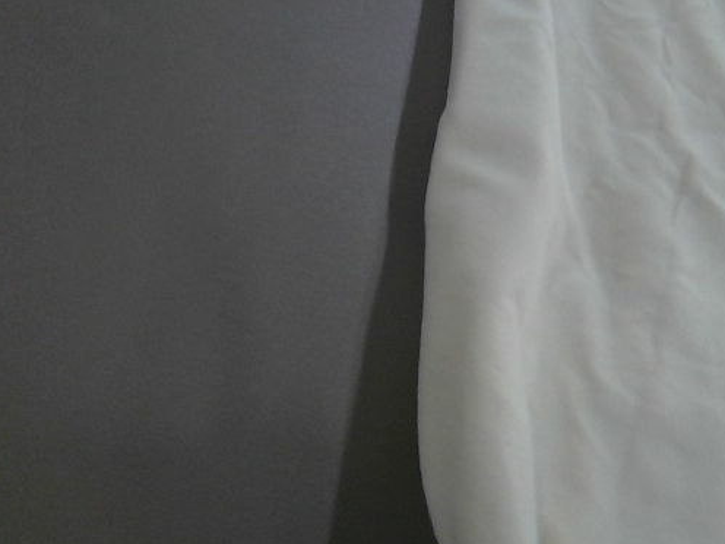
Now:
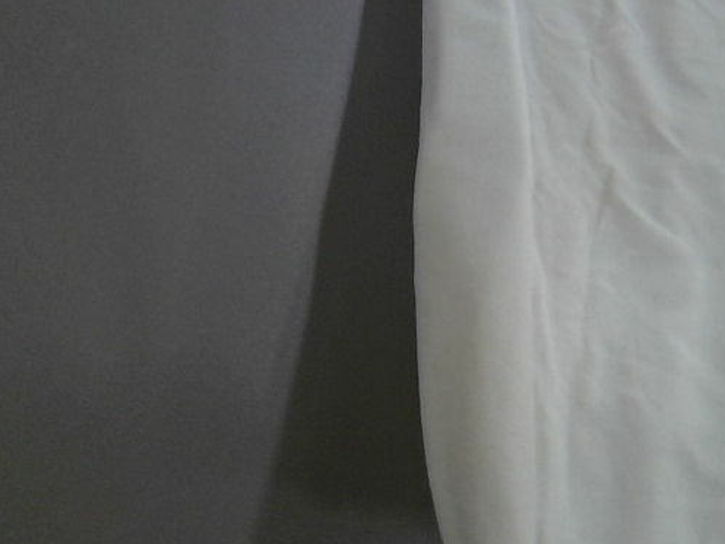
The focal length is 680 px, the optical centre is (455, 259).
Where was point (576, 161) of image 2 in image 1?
[650, 147]
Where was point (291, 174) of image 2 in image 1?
[341, 161]
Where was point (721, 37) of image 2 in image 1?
out of view
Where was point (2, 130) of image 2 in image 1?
[29, 112]
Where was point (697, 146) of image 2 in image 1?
out of view
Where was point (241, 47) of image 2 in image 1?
[287, 23]
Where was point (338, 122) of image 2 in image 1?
[391, 104]
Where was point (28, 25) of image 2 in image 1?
out of view
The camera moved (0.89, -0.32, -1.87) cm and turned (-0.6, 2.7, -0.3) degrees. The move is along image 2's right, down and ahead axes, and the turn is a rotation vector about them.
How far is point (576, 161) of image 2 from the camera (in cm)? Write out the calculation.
Same point in image 1: (650, 147)
Lens distortion: small
With the camera's turn undone = (650, 147) rotated by (0.6, -2.7, 0.3) degrees = (617, 142)
Disparity in x = 617 - 576 = 41 px
Pixels from centre = 617 - 455 = 162 px
Depth = (focal length * move right - pixels from centre * move ahead) / disparity = (680 * 0.89 - 162 * (-1.87)) / 41 = (605.2 - (-302.94)) / 41 = 908.14 / 41 = 22.1 cm
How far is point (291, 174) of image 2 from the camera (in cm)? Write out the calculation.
Same point in image 1: (341, 161)
Lens distortion: small
With the camera's turn undone = (341, 161) rotated by (0.6, -2.7, 0.3) degrees = (308, 152)
Disparity in y = 152 - 174 = -22 px
Pixels from centre = 152 - 259 = -107 px
Depth = (focal length * move down - pixels from centre * move ahead) / disparity = (680 * (-0.32) - (-107) * (-1.87)) / (-22) = (-217.6 - 200.09) / (-22) = -417.69 / (-22) = 19.0 cm
